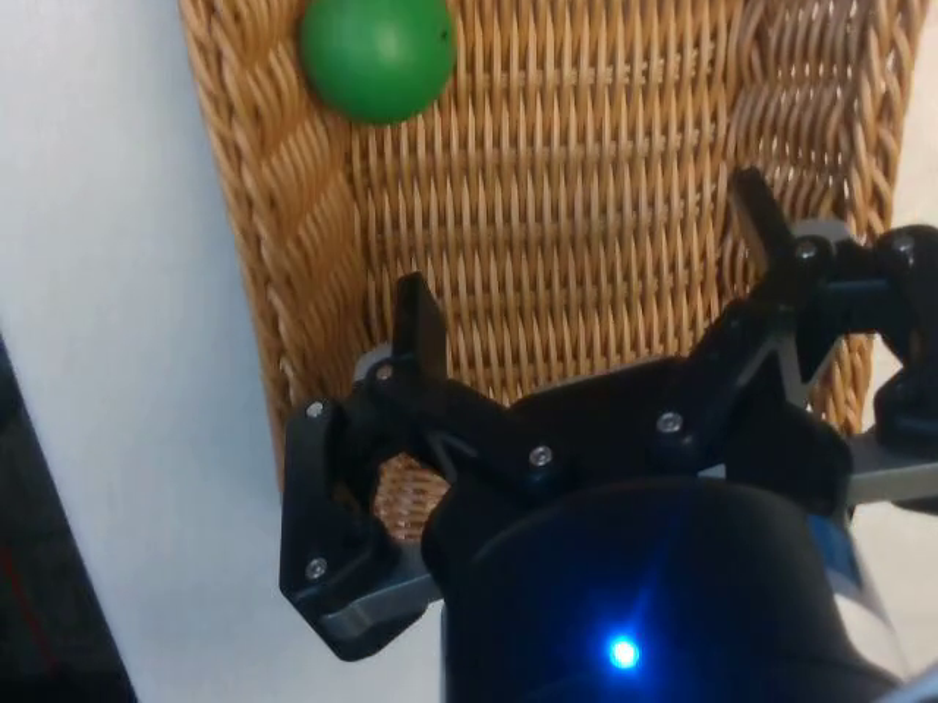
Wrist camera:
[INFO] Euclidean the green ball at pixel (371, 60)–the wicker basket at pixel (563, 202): 0.083 m
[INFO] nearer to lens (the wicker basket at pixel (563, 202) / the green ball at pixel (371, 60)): The green ball
